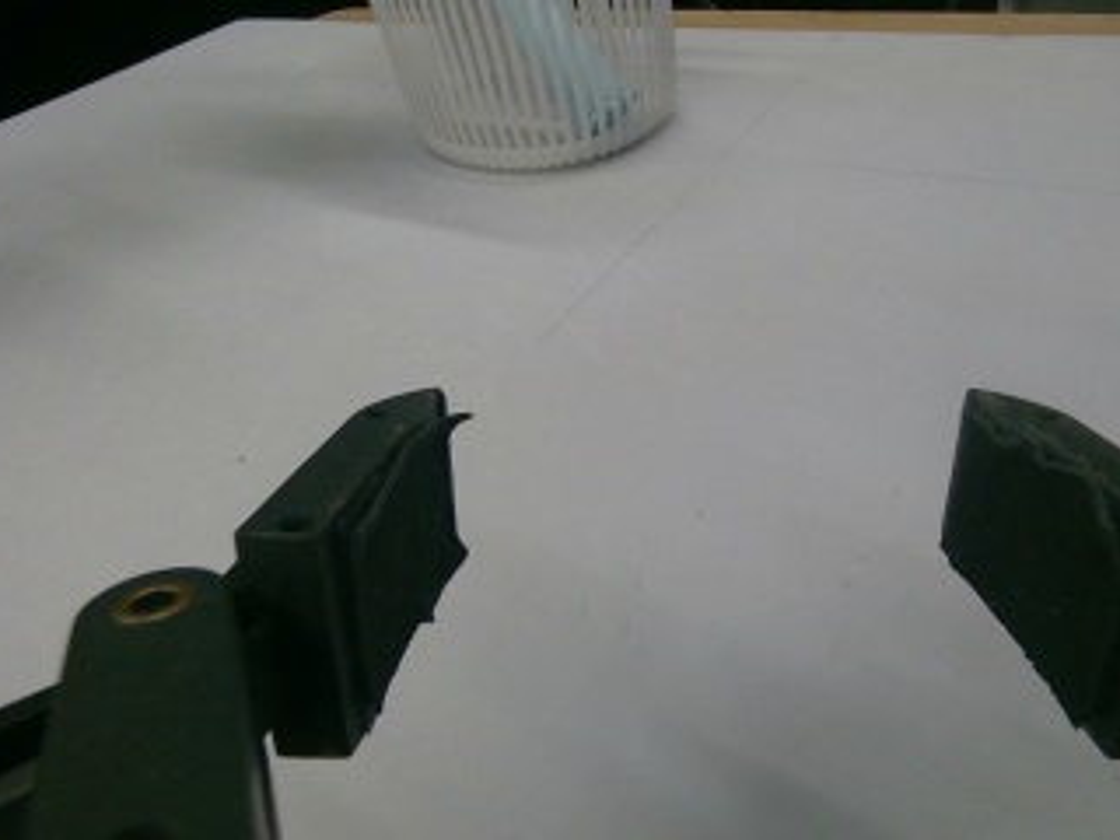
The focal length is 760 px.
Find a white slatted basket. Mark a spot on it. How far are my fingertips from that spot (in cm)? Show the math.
Where the fingertips would meet: at (699, 464), depth ≈ 11.2 cm
White slatted basket: at (533, 78), depth ≈ 29.3 cm
Ahead = object depth - fingertip depth = 29.3 - 11.2 = 18.1 cm
Right of the fingertips ≈ -5.0 cm
Down from the fingertips ≈ -13.8 cm
Total distance = √(ahead² + right² + down²) = √(18.1² + (-5.0)² + (-13.8)²) = 23.3 cm
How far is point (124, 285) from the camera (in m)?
0.302
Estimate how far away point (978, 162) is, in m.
0.278
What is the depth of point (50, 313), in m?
0.294
